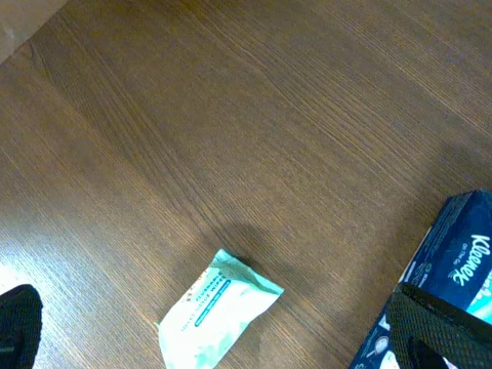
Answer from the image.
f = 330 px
Operator: The teal packet at (230, 295) and the long Kleenex tissue multipack at (480, 264), which one is more close to the robot fingers? Reply in plain English.
Robot: Checking the teal packet at (230, 295) against the long Kleenex tissue multipack at (480, 264), the one nearer my gripper is the teal packet.
